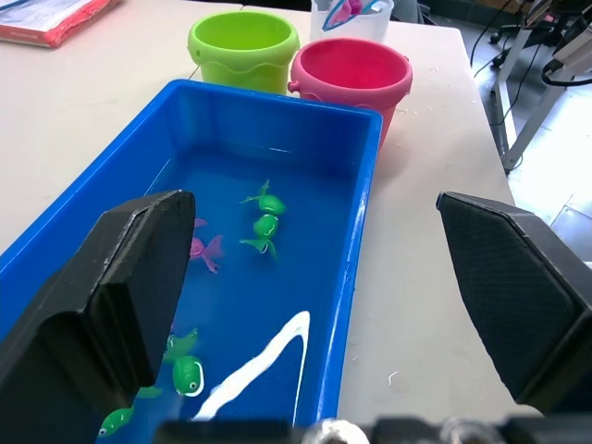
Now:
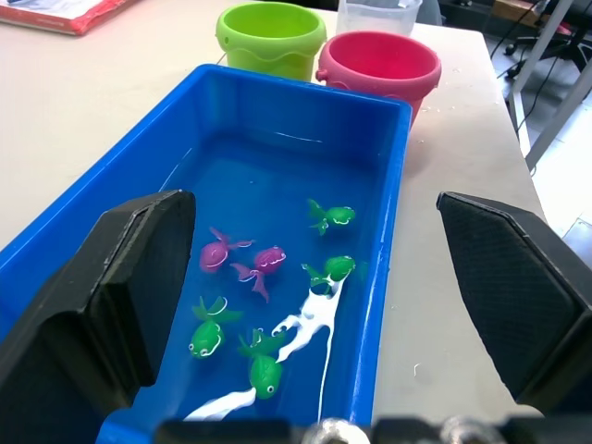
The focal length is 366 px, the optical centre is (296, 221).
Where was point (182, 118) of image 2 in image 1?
[155, 136]
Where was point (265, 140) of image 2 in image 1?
[241, 152]
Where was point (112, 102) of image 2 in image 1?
[88, 117]
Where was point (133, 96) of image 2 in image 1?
[110, 110]
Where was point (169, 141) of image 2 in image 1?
[142, 160]
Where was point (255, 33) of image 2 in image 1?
[229, 43]
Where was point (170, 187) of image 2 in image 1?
hidden
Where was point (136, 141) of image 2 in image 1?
[107, 165]
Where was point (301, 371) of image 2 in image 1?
[276, 387]
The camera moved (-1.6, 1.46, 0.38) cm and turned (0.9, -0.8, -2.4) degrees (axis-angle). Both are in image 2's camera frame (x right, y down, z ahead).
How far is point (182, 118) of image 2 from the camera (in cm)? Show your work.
Match in image 1: (155, 136)
Lens distortion: small
Corrected for the turn = (155, 136) rotated by (-0.9, 0.8, 2.4) degrees = (165, 137)
Parallax in y = 137 − 118 = 19 px
Pixels from centre = 137 − 221 = -84 px
Depth = (focal length × move down − pixels from centre × move ahead) / parallax = (366 × 1.46 − (-84) × 0.38) / 19 = (534.36 − (-31.92)) / 19 = 566.28 / 19 = 29.8 cm
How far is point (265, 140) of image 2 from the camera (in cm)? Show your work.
Match in image 1: (241, 152)
Lens distortion: small
Corrected for the turn = (241, 152) rotated by (-0.9, 0.8, 2.4) degrees = (249, 156)
Parallax in x = 249 − 265 = -16 px
Pixels from centre = 249 − 296 = -47 px
Depth = (focal length × move right − pixels from centre × move ahead) / parallax = (366 × (-1.6) − (-47) × 0.38) / (-16) = (-585.6 − (-17.86)) / (-16) = -567.74 / (-16) = 35.5 cm
